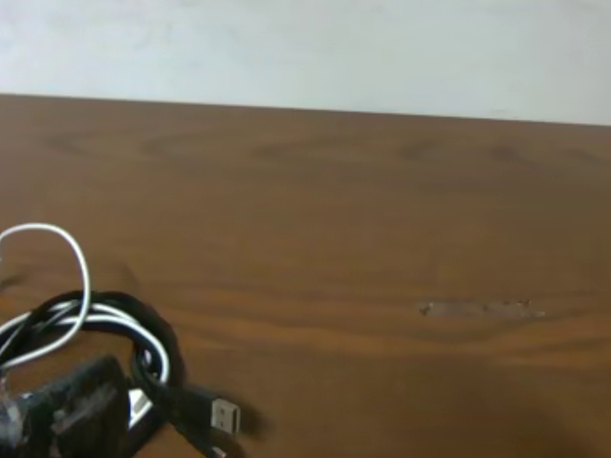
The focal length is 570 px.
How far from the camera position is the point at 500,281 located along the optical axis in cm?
36.2

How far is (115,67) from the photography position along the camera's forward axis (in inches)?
24.41

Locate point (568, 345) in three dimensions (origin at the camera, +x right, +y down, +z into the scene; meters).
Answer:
(0.153, 0.069, 0.311)

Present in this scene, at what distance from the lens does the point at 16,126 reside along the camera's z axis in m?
0.59

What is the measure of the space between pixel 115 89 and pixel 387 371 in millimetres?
465

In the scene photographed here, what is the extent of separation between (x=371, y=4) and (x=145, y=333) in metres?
0.38

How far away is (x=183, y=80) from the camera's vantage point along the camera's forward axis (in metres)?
0.61

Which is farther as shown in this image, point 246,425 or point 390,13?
point 390,13

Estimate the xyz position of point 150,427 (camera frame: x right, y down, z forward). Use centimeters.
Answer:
(-7.2, 9.5, 28.9)

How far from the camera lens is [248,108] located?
0.62m

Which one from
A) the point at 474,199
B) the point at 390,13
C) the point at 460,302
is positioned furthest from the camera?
the point at 390,13

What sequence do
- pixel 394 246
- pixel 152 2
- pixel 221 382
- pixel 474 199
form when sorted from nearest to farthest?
pixel 221 382
pixel 394 246
pixel 474 199
pixel 152 2

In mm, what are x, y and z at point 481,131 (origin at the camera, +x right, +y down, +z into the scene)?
(179, -99, 550)

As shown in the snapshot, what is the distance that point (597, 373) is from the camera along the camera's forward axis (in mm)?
293

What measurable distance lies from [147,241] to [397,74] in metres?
0.30

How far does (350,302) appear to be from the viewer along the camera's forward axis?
14.04 inches

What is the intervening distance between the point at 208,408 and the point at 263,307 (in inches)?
3.69

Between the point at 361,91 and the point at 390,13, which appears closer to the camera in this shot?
the point at 390,13

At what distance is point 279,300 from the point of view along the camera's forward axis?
36.4 centimetres

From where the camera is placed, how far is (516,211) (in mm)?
430

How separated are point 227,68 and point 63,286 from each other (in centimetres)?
30.0

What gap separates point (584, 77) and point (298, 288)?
1.258ft

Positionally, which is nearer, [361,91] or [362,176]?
[362,176]
